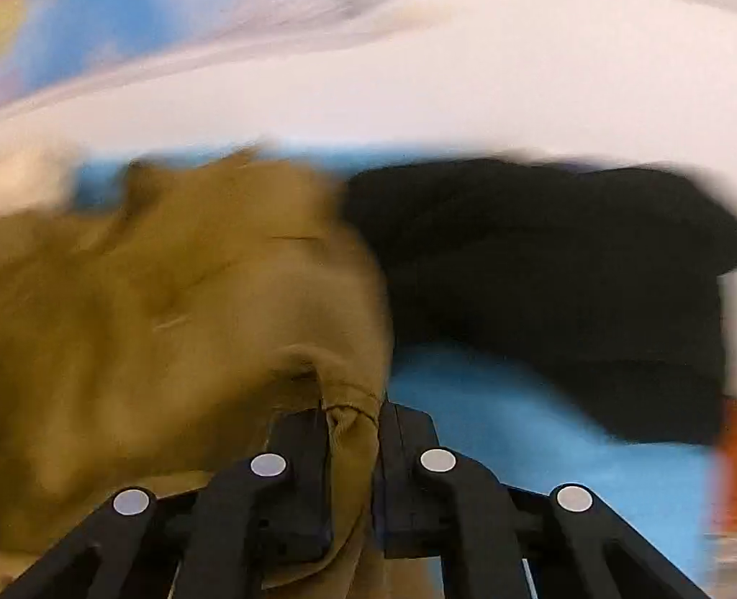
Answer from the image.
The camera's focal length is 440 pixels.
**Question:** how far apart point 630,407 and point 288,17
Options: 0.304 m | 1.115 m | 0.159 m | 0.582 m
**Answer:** 0.304 m

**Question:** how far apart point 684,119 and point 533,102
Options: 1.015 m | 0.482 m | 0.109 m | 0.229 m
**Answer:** 0.109 m

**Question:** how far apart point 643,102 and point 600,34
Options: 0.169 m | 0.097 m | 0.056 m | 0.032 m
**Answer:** 0.056 m

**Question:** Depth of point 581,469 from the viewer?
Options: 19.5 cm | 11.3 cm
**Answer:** 19.5 cm

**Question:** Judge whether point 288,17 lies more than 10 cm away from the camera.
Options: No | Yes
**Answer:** Yes

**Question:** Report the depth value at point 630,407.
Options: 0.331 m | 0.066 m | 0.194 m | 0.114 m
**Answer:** 0.194 m

